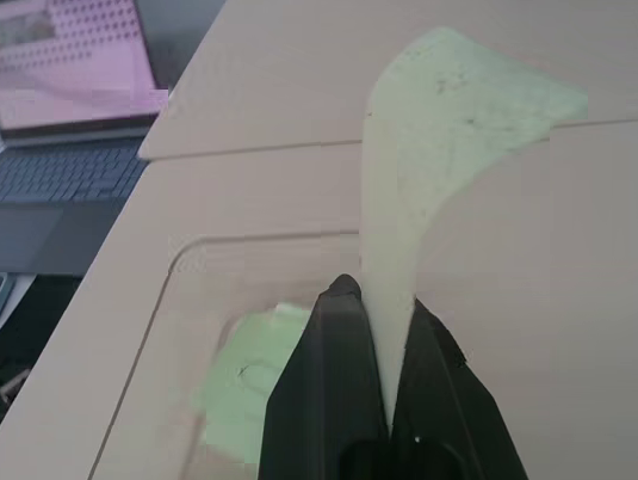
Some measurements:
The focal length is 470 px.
* **3D dist the surface at (82, 189) to the surface at (98, 437):** 0.474 m
* **the surface at (20, 195) camera range:** 0.608 m
* **depth of the surface at (98, 437):** 0.158 m
